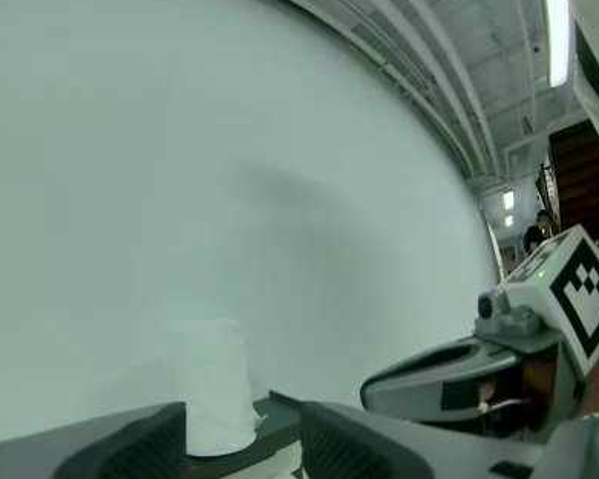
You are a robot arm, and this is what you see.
(1) is the upright roll at pixel (215, 384) closer than 80 millimetres to the camera
True or false?
Solution: False.
(2) Given the holder at pixel (281, 436) and the spot at pixel (345, 136), return the one farther from the camera.
Solution: The spot at pixel (345, 136).
(3) Please compare the spot at pixel (207, 176) and the spot at pixel (348, 120) and say which is nearer to the camera.
Solution: The spot at pixel (207, 176).
